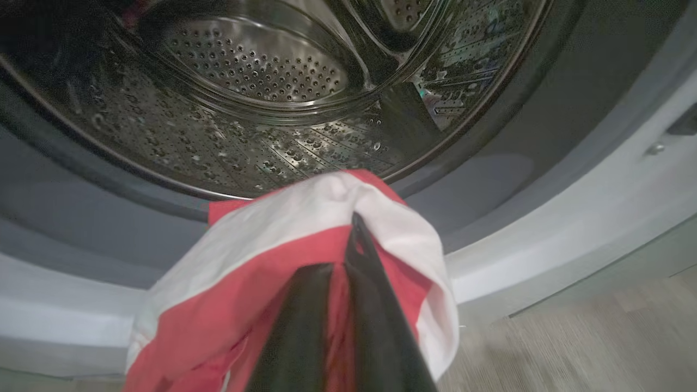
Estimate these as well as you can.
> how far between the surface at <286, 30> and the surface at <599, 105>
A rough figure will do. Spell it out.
Forty-three centimetres
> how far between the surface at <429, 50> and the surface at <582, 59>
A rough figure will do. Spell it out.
Thirty-four centimetres
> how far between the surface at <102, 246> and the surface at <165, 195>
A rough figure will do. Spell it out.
Six centimetres
